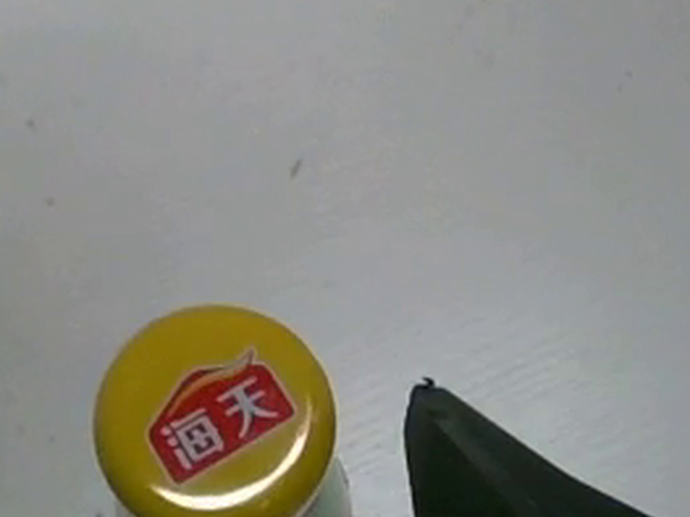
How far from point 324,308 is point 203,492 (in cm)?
21.4

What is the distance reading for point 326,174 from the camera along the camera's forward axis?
36.5 centimetres

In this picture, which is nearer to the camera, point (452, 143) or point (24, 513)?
point (24, 513)

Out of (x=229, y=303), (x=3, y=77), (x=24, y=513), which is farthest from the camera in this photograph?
(x=3, y=77)

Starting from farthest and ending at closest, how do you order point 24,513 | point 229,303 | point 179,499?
point 229,303 → point 24,513 → point 179,499

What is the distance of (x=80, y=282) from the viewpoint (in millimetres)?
342

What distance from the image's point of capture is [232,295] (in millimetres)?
345

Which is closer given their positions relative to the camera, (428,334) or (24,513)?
(24,513)

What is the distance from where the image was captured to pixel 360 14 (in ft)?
1.286

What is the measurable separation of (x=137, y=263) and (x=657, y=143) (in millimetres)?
188

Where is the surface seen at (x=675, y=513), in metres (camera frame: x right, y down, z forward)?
(0.101, 0.079, 0.330)

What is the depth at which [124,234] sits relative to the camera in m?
0.350

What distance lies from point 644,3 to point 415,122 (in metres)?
0.102

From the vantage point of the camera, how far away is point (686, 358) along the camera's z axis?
0.350 metres

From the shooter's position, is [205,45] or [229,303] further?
[205,45]

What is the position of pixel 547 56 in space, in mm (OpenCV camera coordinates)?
(73, -74, 391)

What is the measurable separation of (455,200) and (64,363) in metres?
0.144

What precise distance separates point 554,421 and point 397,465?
2.08 inches

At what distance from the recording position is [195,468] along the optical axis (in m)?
0.134

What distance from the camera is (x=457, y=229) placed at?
361 mm

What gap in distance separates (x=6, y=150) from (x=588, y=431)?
8.63 inches

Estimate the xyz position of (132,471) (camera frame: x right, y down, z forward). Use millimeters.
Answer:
(-28, 28, 134)

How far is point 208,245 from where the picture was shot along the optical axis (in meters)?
0.351
